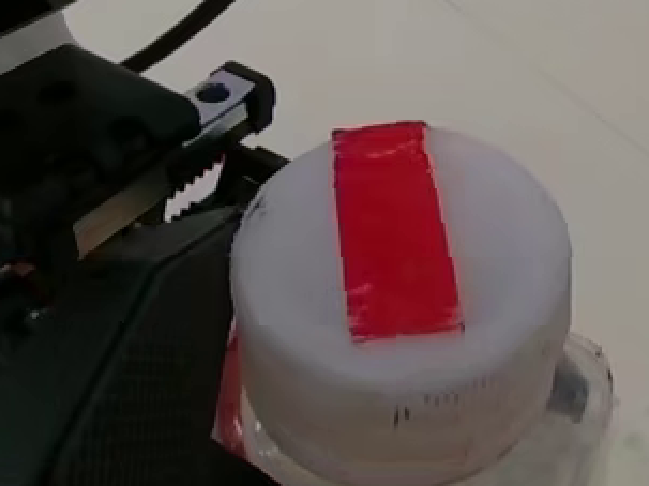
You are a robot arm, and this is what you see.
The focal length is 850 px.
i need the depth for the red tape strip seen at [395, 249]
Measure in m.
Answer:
0.097m
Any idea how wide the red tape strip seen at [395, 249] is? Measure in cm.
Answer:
1.2cm
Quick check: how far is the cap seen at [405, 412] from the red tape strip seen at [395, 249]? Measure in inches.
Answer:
0.7in
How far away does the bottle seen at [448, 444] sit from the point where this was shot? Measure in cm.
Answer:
9.5cm
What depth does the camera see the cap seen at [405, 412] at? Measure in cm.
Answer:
9.0cm
